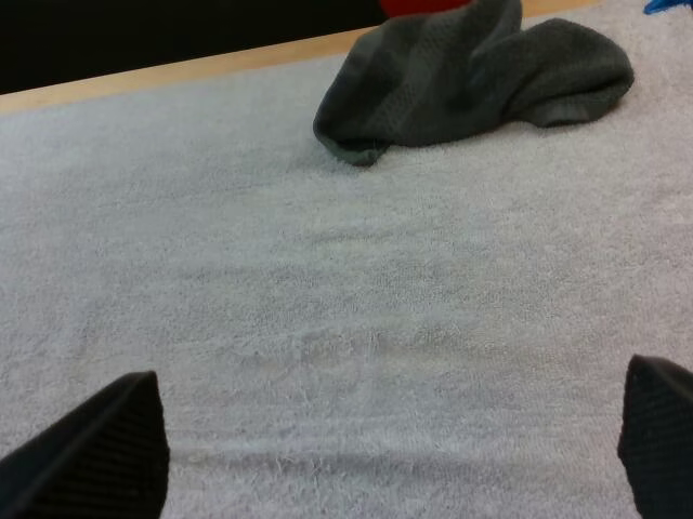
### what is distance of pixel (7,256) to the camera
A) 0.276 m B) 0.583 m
B

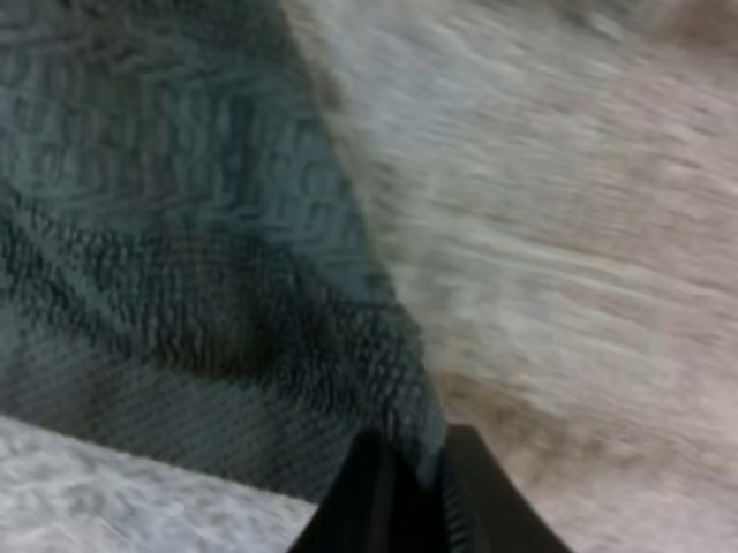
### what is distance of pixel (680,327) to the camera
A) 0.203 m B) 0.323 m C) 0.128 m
C

